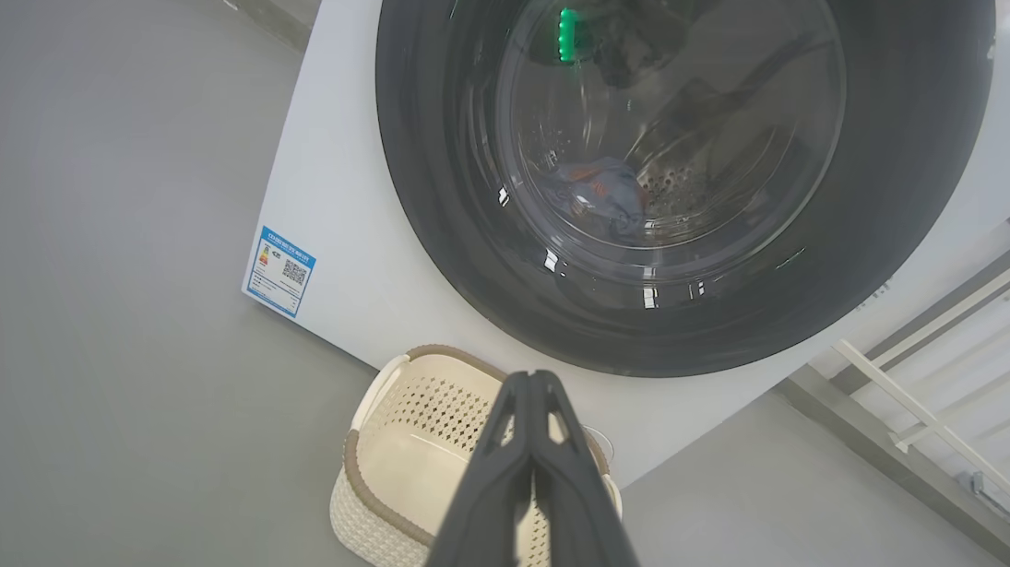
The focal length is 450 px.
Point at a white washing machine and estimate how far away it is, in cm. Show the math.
Location: (497, 166)
Edge pixels: (255, 231), (987, 231)
Span in the image = 987 - 255 = 732 px
True span ≈ 75.1 cm
Depth = focal length · true span / span in the image = 450 · 75.1 / 732 = 46.2 cm
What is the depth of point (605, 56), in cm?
38.2
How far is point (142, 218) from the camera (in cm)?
57.5
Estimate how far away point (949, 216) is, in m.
0.395
